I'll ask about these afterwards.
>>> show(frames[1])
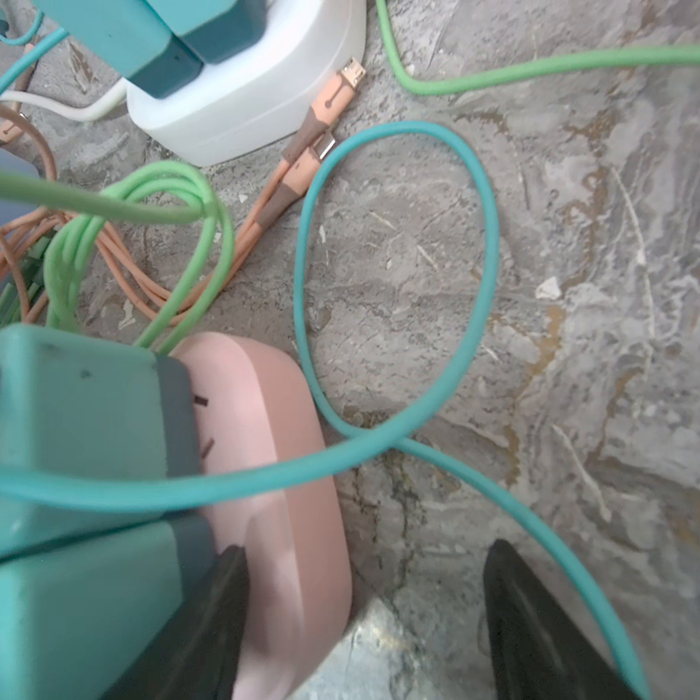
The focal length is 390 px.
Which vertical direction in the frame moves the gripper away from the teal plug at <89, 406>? down
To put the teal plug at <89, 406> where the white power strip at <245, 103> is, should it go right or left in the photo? right
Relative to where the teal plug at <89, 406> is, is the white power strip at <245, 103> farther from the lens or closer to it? farther
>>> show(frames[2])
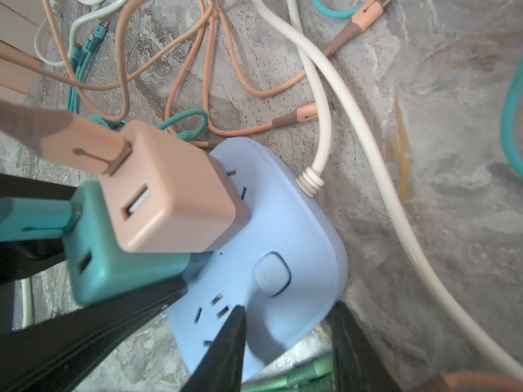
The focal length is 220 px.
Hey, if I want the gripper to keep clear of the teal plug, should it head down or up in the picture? down
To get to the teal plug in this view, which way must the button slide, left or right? left
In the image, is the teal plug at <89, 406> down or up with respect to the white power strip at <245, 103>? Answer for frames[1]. down
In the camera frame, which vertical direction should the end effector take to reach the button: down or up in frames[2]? up
